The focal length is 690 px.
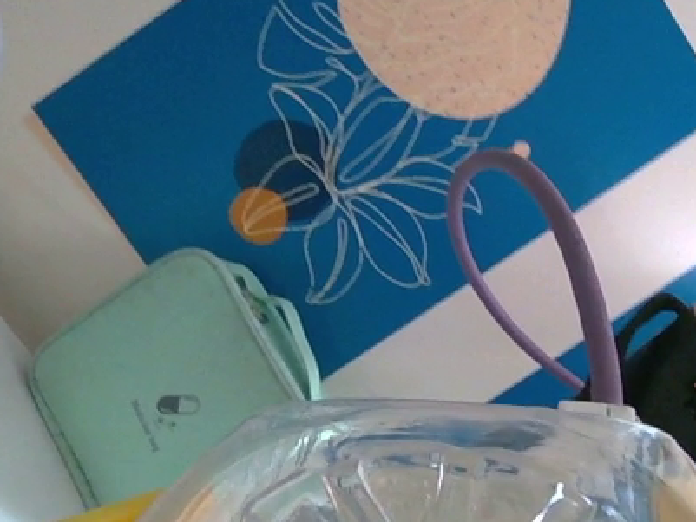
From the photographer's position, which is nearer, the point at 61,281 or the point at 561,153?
the point at 561,153

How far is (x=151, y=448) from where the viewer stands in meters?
0.640

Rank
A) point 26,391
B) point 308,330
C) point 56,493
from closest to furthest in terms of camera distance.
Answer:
1. point 56,493
2. point 26,391
3. point 308,330

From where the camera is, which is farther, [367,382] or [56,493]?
[367,382]

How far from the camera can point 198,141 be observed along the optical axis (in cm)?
74.3

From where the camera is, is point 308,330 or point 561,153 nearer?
point 561,153

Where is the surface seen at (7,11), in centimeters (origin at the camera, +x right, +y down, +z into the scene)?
(-34.9, -25.8, 74.1)

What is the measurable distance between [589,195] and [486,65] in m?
0.177

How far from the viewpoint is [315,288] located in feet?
2.467

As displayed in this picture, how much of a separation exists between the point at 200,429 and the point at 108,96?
36.4 cm

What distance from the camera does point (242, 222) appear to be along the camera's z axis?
29.52 inches

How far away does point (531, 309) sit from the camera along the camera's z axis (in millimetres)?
732

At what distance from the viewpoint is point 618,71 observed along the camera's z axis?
0.695 metres

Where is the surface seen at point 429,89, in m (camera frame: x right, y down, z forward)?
(0.087, -0.181, 0.715)

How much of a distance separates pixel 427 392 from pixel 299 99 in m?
0.347

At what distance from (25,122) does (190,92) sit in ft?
0.583

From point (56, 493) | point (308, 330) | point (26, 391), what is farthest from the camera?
point (308, 330)

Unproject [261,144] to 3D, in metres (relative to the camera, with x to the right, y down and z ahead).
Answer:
(-0.090, -0.123, 0.738)

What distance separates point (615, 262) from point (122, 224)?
0.535 meters

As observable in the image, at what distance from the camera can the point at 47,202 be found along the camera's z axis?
765 mm

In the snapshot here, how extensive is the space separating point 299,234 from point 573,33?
0.360 m

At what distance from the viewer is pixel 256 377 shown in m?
0.620

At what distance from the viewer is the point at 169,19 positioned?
729mm
